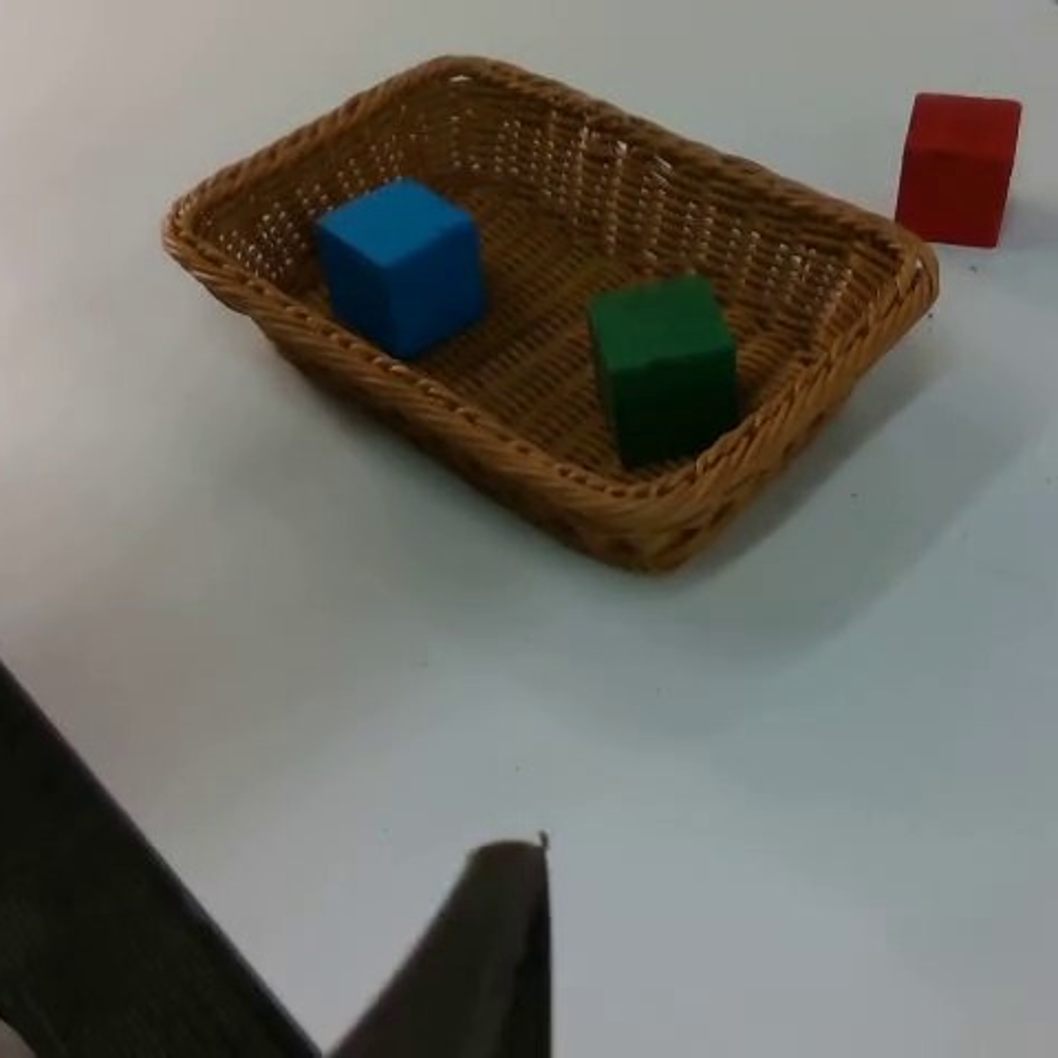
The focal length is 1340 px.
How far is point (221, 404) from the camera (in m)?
0.590
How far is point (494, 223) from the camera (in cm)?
65.4
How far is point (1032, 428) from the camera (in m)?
0.557
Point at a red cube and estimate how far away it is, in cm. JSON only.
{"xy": [957, 166], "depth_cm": 60.9}
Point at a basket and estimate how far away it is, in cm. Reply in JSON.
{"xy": [649, 536], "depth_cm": 48.2}
